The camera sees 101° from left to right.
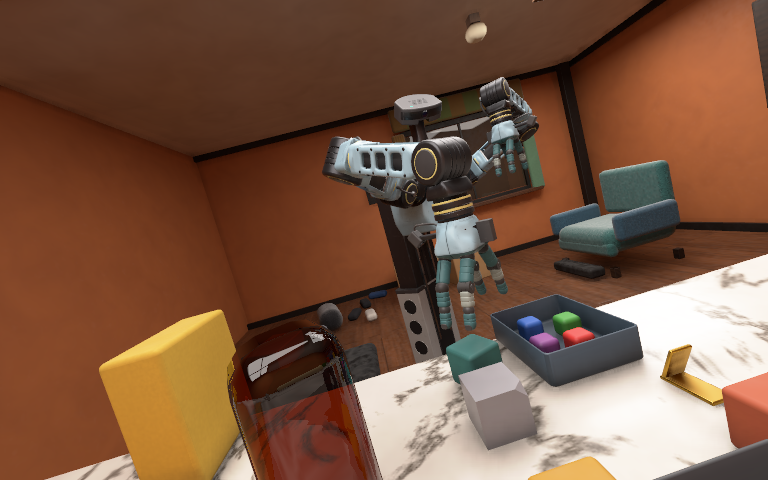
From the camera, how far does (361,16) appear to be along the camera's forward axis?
2444 mm

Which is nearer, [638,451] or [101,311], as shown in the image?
[638,451]

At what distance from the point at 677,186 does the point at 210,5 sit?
5.175 meters

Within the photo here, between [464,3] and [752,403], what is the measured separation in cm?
320.6

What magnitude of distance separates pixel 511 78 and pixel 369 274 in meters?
3.793

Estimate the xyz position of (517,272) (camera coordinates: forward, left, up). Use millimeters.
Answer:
(4062, -1711, -416)

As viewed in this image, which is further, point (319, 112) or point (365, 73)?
point (319, 112)

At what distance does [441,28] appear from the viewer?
2946 mm

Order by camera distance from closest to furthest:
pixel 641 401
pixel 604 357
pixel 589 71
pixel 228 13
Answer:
pixel 641 401
pixel 604 357
pixel 228 13
pixel 589 71

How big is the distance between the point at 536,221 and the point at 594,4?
2895 millimetres

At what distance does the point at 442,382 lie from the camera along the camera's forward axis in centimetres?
51.2

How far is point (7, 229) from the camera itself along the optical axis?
75.41 inches

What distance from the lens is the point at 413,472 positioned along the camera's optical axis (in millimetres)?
357

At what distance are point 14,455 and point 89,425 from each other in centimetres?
43.4

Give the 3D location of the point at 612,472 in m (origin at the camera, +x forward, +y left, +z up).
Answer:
(0.297, -0.214, -0.218)

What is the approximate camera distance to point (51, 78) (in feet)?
7.179

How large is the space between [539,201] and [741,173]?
223.9 centimetres

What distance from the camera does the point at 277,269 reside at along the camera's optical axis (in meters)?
4.894

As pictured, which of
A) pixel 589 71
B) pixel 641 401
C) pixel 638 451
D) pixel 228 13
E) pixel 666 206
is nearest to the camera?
pixel 638 451

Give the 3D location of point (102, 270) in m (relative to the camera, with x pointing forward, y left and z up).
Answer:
(2.513, 2.231, -0.242)

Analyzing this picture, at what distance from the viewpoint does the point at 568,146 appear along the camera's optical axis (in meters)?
5.178

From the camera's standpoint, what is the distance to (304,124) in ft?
14.918

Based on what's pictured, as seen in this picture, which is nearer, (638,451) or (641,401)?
(638,451)
